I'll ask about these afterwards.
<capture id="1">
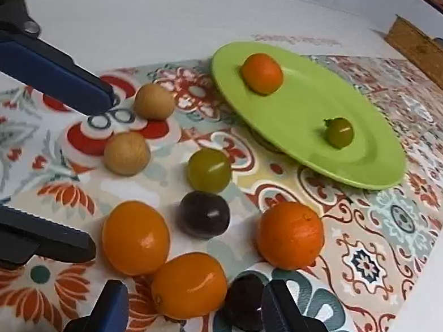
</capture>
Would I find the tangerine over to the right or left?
right
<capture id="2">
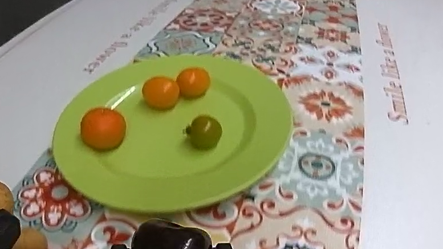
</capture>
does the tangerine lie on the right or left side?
left
